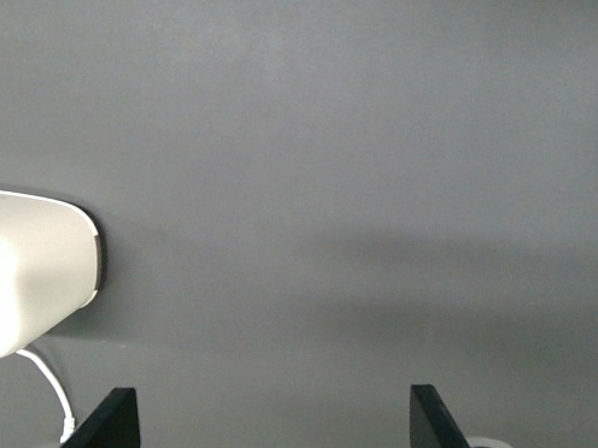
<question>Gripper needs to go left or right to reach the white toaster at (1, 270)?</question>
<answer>left</answer>
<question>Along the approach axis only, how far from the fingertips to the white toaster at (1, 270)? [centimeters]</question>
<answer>24.7</answer>
